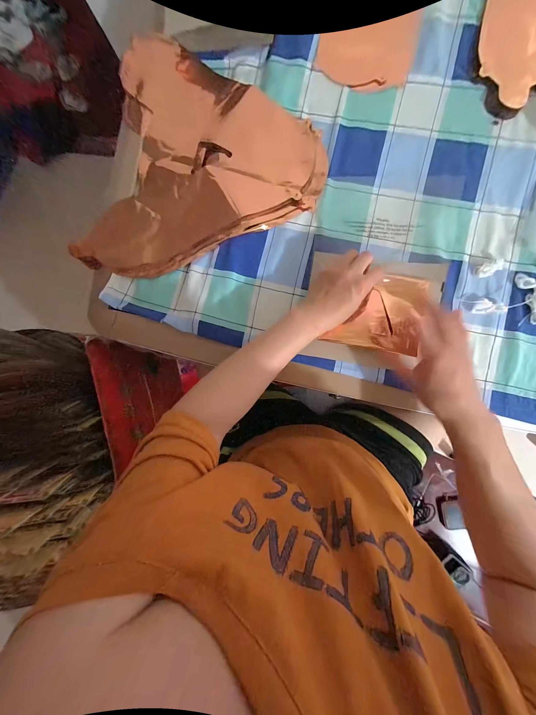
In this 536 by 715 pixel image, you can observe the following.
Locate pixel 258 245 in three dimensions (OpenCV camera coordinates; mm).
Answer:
(-16, -179, 364)

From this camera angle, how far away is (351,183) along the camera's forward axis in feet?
1.17

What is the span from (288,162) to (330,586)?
1.675 ft

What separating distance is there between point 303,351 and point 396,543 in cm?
24.3

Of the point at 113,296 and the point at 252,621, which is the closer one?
the point at 252,621

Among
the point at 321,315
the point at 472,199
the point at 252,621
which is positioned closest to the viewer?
the point at 252,621

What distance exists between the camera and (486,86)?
335mm

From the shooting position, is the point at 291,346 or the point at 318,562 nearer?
the point at 318,562

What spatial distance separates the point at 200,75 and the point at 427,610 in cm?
75.1

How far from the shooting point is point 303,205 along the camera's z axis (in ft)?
1.17

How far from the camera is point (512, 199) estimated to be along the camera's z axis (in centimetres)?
33.3

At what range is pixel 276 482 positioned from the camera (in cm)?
27.8

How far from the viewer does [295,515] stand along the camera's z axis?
24.4 cm

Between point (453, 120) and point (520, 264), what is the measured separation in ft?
0.78

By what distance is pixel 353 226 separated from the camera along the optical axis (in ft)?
1.16

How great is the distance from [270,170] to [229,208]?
3.25 inches

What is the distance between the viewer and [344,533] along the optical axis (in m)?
0.24

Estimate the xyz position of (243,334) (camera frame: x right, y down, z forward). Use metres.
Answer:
(-0.039, -0.037, 0.361)

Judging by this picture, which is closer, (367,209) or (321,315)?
(321,315)

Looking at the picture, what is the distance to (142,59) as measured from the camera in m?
0.40

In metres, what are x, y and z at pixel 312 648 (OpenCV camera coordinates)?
(0.028, 0.186, 0.146)

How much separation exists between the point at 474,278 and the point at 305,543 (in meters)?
0.41

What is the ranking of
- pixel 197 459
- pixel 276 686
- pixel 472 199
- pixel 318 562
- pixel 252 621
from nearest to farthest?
pixel 276 686, pixel 252 621, pixel 318 562, pixel 197 459, pixel 472 199
